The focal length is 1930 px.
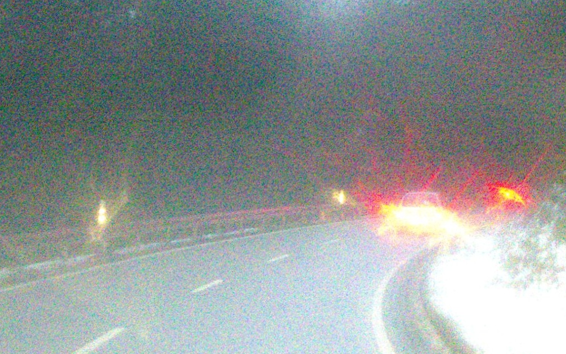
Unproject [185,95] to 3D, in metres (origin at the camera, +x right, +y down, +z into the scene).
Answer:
(-3.52, -2.92, 69.66)

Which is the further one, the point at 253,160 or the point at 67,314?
the point at 253,160

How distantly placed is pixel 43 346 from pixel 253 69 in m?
57.7

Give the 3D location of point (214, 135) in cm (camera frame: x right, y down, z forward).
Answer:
(-244, -148, 6903)

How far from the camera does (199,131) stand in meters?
69.2

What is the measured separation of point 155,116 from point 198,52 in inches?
136

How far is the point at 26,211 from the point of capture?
54.6 metres

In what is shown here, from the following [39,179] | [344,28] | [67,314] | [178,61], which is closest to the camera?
[67,314]

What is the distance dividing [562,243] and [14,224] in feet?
100

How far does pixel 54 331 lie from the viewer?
20089 mm

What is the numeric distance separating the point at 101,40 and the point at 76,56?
3.23 ft

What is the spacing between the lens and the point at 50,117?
180ft

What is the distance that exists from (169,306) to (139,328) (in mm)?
3692

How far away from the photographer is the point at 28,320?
2213cm

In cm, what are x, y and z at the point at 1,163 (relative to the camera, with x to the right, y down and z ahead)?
(-804, -40, 5516)

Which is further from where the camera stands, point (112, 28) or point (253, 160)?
point (253, 160)

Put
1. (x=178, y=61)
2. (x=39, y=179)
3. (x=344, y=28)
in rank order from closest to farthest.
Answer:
(x=39, y=179)
(x=178, y=61)
(x=344, y=28)

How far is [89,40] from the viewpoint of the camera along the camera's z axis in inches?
2169

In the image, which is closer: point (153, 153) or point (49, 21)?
point (49, 21)

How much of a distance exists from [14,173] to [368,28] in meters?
24.3

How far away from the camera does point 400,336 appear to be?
20.9 m

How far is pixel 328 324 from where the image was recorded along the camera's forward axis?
22072 mm

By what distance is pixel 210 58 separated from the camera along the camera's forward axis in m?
69.8
